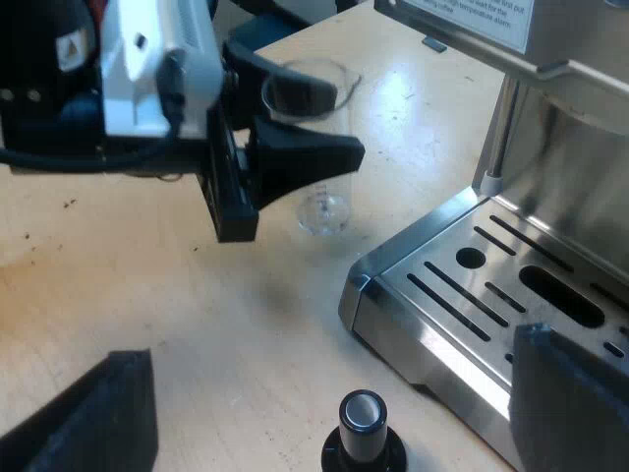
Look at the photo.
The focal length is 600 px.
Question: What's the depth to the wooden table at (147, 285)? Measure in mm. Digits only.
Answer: 467

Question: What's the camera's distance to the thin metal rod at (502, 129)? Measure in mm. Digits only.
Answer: 367

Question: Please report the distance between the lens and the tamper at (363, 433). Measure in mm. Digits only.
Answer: 305

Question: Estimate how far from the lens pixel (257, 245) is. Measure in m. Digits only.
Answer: 0.488

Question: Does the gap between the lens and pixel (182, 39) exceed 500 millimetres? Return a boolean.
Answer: False

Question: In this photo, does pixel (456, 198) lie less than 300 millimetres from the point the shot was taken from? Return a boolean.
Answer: False

